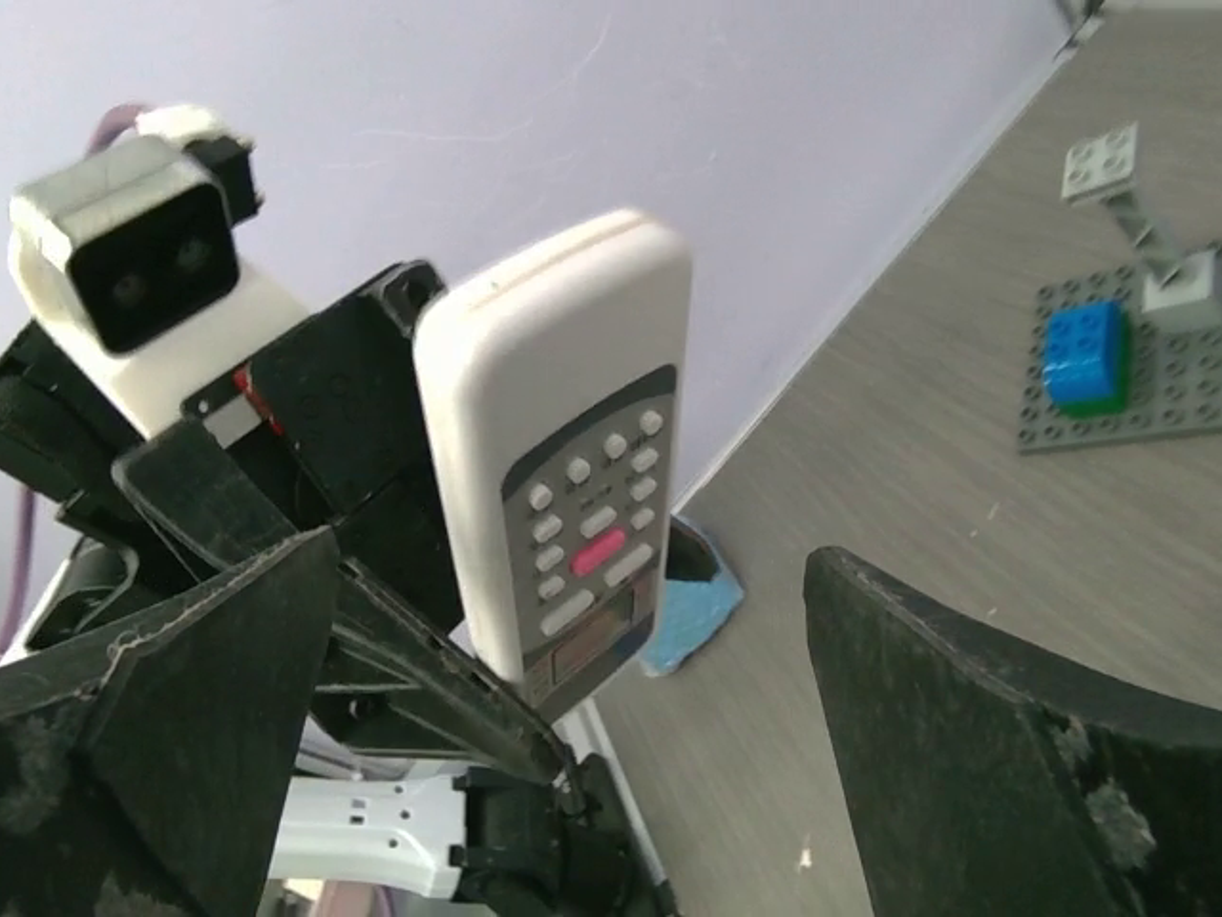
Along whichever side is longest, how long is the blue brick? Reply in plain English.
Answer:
That's around 57 mm.
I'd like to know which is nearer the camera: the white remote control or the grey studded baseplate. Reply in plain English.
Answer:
That's the white remote control.
